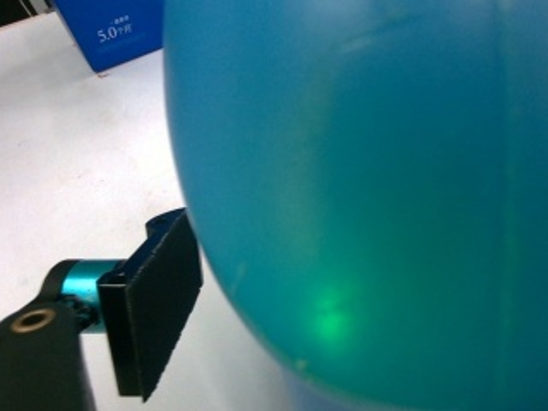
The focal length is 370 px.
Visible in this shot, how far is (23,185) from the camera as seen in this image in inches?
10.82

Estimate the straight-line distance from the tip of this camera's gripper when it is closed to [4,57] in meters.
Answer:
0.490

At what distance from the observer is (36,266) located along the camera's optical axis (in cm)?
22.4

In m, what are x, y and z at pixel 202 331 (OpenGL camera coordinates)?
(-0.034, -0.061, -0.182)

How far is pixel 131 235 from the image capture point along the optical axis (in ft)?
0.750

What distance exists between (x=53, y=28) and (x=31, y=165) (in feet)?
0.918

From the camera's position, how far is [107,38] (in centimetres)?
36.0

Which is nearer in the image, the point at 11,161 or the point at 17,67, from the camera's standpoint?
the point at 11,161

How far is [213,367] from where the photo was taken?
0.170m

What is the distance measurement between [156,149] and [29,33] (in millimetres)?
337

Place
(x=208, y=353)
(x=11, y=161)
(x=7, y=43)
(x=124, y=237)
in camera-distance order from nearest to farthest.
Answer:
(x=208, y=353)
(x=124, y=237)
(x=11, y=161)
(x=7, y=43)

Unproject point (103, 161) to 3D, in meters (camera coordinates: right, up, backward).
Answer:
(-0.125, 0.032, -0.280)

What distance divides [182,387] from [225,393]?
0.065 feet

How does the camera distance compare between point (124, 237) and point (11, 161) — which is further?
point (11, 161)

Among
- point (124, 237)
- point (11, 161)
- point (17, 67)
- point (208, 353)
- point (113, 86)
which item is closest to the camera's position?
point (208, 353)

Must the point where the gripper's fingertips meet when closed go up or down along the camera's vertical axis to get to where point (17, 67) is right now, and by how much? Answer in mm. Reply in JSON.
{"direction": "up", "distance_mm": 157}

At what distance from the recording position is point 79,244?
231mm

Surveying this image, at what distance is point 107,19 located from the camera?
1.150ft

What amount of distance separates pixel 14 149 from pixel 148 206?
14.9cm

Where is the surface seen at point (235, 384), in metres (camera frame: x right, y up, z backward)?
(-0.017, -0.079, -0.164)

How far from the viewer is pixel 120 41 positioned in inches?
14.47

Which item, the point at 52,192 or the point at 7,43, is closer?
the point at 52,192

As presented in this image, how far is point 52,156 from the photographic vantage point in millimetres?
294

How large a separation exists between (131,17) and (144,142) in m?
0.154

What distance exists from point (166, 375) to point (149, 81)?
0.270 meters

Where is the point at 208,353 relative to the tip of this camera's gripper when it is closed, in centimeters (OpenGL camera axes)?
(-4.5, -6.1, -6.3)
